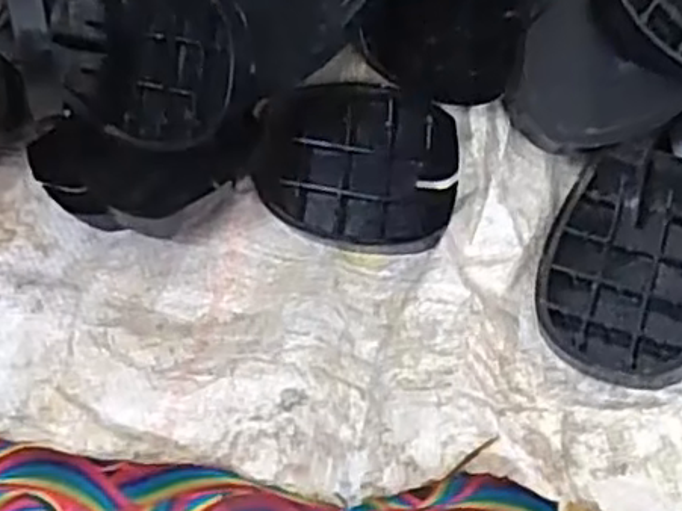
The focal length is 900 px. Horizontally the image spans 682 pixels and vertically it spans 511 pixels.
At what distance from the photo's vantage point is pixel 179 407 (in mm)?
422

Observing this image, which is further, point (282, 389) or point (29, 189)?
point (29, 189)

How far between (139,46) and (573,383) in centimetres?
28.6

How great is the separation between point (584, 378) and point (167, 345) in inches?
8.06

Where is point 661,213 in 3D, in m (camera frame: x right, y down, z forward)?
(0.167, -0.022, 0.467)

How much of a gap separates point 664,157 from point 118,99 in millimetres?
293

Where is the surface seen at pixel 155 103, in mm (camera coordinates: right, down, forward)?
(-99, -81, 483)

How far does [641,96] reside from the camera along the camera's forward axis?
48.1cm

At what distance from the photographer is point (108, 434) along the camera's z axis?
0.411 metres

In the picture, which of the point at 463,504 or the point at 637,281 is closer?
the point at 463,504

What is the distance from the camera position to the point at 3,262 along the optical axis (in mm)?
485

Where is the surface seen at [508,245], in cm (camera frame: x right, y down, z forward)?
(8.7, -0.5, 46.8)

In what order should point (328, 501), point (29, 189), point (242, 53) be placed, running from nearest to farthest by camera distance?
point (328, 501) < point (242, 53) < point (29, 189)

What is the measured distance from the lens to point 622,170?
1.581 feet

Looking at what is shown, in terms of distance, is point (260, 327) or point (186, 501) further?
point (260, 327)

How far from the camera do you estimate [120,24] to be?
489 millimetres

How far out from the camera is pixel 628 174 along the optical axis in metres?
0.480

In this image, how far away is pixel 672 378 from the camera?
42.5 cm

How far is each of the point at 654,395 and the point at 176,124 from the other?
0.901 ft

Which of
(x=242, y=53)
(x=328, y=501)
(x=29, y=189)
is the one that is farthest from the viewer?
(x=29, y=189)

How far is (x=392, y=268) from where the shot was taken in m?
0.479

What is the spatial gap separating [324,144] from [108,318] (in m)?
0.150

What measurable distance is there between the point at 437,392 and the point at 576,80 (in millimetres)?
196
